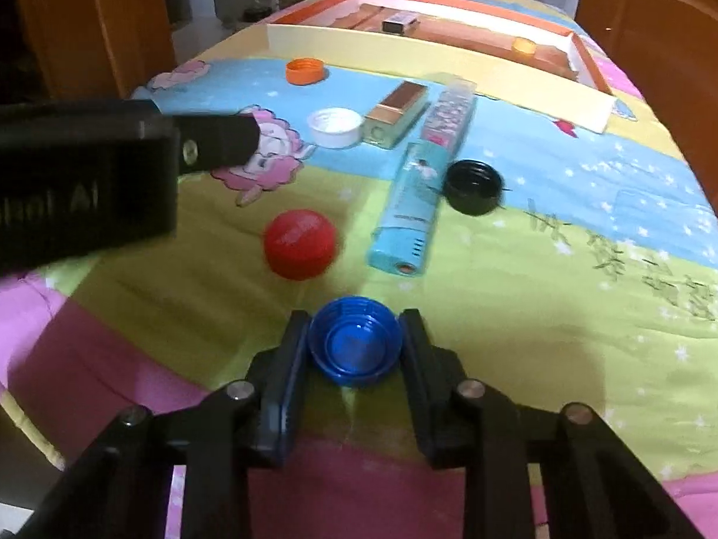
Question: Suppose one were moved onto the camera's line of sight to the other, both keeping their distances. Which of the blue cap at (355, 341) or the orange cap at (300, 70) would be blocked?
Answer: the orange cap

Question: If the blue cap at (355, 341) gets picked up only if it is not closer to the camera than the orange cap at (300, 70), does the blue cap at (355, 341) get picked up?
Answer: no

